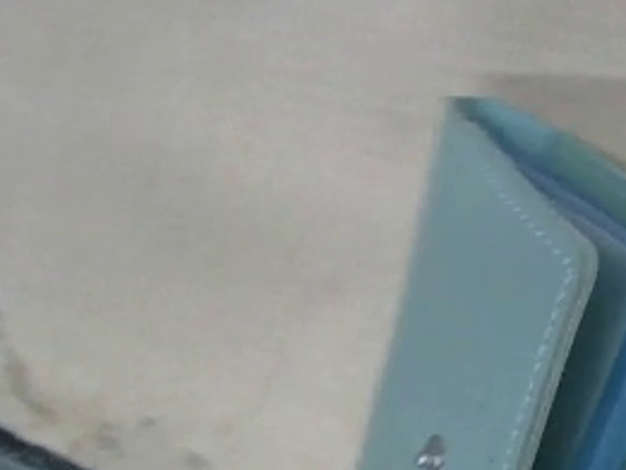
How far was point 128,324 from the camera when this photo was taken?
0.305m

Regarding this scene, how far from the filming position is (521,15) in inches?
8.17

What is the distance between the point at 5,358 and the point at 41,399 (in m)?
0.018

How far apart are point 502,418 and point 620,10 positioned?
0.084 meters

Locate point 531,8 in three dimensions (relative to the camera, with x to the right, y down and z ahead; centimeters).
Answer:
(4.2, -4.4, 20.6)

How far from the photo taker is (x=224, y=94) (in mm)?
266

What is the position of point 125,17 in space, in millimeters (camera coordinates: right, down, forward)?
(-43, -52, 284)

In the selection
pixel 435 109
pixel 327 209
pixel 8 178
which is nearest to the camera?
pixel 435 109

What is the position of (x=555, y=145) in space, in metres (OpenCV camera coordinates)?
(0.046, -0.018, 0.199)

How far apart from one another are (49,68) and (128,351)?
77 mm

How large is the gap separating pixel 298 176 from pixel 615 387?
0.114m

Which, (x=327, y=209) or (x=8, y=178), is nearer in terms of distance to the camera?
(x=327, y=209)

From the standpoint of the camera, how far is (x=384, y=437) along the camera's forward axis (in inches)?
8.17

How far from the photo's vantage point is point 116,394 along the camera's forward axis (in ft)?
1.029

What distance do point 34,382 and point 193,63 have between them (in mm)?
120

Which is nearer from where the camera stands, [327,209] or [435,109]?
[435,109]

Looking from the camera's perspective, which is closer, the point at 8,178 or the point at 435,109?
the point at 435,109

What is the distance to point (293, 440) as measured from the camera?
0.270 metres

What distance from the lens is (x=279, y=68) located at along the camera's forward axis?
0.252 metres

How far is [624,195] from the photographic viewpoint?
0.603 ft

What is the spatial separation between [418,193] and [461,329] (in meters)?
0.058

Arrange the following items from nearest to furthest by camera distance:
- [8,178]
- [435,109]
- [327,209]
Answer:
[435,109] → [327,209] → [8,178]

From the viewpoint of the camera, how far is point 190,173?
0.912 ft
